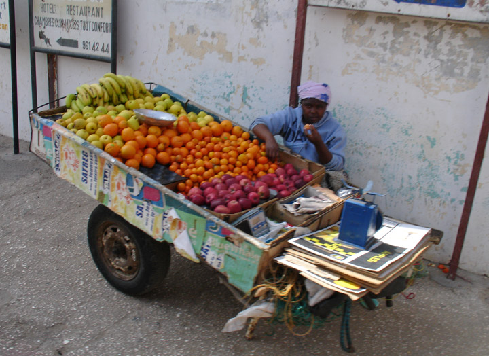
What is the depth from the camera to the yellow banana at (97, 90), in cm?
355.7
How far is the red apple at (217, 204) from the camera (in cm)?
261.7
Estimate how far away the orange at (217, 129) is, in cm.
344.5
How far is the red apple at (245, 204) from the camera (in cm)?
262.1
